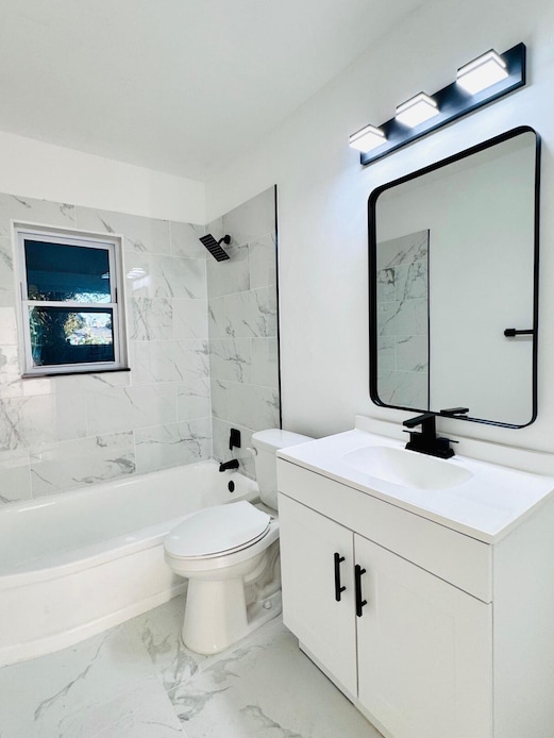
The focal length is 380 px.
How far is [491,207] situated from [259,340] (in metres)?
1.41

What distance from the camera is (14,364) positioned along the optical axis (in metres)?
2.14

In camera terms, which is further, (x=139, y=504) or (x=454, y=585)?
(x=139, y=504)

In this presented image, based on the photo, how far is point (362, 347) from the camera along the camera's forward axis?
1.70 meters

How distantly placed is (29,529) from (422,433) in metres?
2.16

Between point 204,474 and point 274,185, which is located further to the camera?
point 204,474

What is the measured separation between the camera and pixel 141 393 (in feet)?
8.52

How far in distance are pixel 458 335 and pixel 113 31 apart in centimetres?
173

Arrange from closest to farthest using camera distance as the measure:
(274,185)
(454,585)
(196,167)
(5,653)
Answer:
(454,585)
(5,653)
(274,185)
(196,167)

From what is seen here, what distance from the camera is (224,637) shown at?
5.30ft

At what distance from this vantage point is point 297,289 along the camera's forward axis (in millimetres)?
2008

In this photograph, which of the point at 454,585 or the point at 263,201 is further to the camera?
the point at 263,201

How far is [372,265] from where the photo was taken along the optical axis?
1604 millimetres

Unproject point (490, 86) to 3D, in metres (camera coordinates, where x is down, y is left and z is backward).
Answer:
(-0.87, -0.66, -1.15)

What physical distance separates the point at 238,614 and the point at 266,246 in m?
1.85

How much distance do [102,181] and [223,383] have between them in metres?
1.54

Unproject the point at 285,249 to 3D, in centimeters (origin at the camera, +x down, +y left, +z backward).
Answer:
(-66, -5, -206)

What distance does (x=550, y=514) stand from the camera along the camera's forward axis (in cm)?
106

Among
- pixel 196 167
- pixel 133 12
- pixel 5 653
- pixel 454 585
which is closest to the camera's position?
pixel 454 585

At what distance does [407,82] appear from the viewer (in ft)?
4.60

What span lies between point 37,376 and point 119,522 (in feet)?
3.36

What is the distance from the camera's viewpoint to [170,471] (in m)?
2.60

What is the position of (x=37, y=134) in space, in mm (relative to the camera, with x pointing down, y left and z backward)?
(-1327, 1353, -2083)
